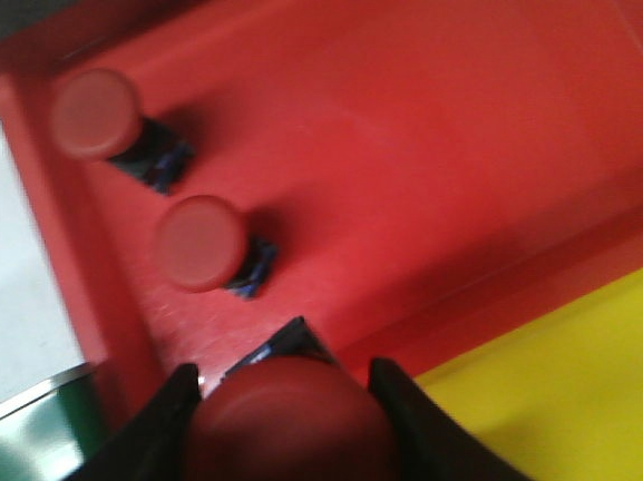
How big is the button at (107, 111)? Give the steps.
Real size ≈ 3.8 cm
Endpoints: (51, 125), (139, 104)
Size in the image = √((139 - 51)² + (125 - 104)²) = 90 px
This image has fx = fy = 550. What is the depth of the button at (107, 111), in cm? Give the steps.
Depth = focal length · real size / size in the image = 550 · 3.8 / 90 = 23.2 cm
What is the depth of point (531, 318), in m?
0.236
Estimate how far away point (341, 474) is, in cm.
8.6
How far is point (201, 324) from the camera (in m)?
0.282
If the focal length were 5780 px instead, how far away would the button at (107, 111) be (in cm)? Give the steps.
Depth = focal length · real size / size in the image = 5780 · 3.8 / 90 = 244.0 cm
